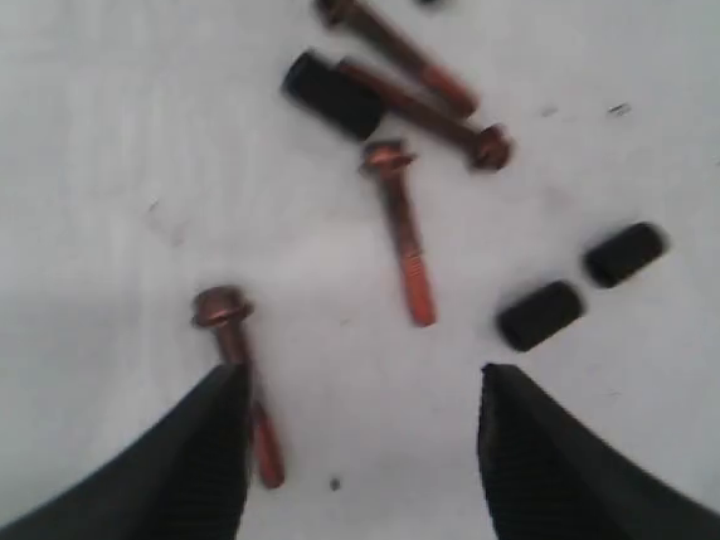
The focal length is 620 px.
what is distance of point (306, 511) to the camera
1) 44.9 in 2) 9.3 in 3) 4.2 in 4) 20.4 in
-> 2) 9.3 in
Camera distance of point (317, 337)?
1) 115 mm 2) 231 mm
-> 2) 231 mm
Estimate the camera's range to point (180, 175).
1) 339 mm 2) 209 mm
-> 2) 209 mm
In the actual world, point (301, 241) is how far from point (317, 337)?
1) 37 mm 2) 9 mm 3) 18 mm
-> 1) 37 mm
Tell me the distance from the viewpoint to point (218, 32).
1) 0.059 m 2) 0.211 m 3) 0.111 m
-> 2) 0.211 m
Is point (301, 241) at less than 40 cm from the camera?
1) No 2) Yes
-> 2) Yes
